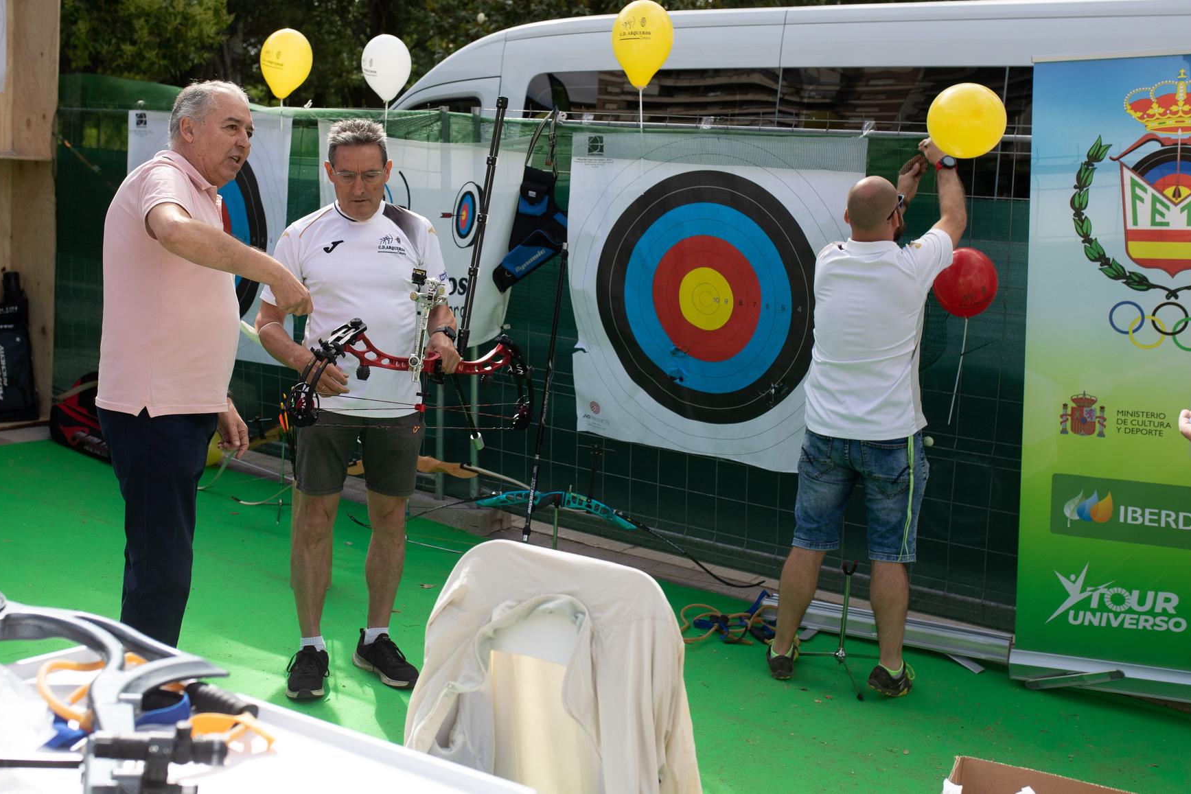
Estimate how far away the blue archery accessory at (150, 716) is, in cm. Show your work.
Edges: (43, 746), (191, 710)
Physical size ~ 19.2 cm
Size in the image = sqrt((191 - 43)**2 + (746 - 710)**2) = 152 px
Focal length ~ 1180 px
Distance = focal length * physical size / size in the image = 1180 * 19.2 / 152 = 149.1 cm
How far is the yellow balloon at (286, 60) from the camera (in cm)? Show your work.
Edges: (281, 29), (281, 101)
Physical size ~ 37.1 cm
Size in the image = 101 - 29 = 72 px
Distance = focal length * physical size / size in the image = 1180 * 37.1 / 72 = 608.0 cm
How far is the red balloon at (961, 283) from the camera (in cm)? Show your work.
Edges: (986, 255), (948, 312)
Physical size ~ 22.9 cm
Size in the image = sqrt((986 - 948)**2 + (312 - 255)**2) = 69 px
Distance = focal length * physical size / size in the image = 1180 * 22.9 / 69 = 391.6 cm
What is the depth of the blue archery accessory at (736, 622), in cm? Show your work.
Edges: (688, 641), (774, 620)
Physical size ~ 34.1 cm
Size in the image = sqrt((774 - 688)**2 + (641 - 620)**2) = 89 px
Distance = focal length * physical size / size in the image = 1180 * 34.1 / 89 = 452.1 cm
